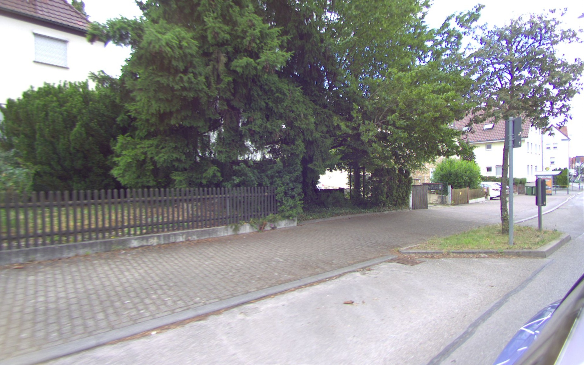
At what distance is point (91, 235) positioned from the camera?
589cm

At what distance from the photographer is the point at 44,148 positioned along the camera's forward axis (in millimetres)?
7967

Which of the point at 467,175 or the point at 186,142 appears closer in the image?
the point at 186,142

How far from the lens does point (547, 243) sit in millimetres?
6658

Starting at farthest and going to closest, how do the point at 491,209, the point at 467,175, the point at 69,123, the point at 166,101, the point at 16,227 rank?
the point at 467,175
the point at 491,209
the point at 69,123
the point at 166,101
the point at 16,227

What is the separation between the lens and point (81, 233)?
602 cm

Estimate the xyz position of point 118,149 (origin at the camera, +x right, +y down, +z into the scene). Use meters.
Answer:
(-4.48, -0.76, 7.97)

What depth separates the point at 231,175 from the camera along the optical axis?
28.9 feet

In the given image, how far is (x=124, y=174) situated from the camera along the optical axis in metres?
7.43

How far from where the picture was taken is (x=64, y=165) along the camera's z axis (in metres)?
8.35

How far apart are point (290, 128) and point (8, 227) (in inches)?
250

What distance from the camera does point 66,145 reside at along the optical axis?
803 centimetres

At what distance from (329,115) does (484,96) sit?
4023 mm

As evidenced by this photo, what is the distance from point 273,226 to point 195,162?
109 inches

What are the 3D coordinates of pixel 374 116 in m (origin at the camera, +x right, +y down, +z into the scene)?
(2.79, -1.95, 9.78)

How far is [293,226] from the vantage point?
28.6 feet

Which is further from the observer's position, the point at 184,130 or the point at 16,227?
the point at 184,130

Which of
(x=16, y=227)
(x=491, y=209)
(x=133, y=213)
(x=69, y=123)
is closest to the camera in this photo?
(x=16, y=227)

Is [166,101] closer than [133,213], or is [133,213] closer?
[166,101]

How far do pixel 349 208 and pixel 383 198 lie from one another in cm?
167

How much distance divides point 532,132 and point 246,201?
46801 millimetres

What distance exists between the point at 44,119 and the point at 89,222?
4263 mm

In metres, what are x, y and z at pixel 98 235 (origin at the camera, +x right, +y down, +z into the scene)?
(-3.56, 1.02, 5.65)
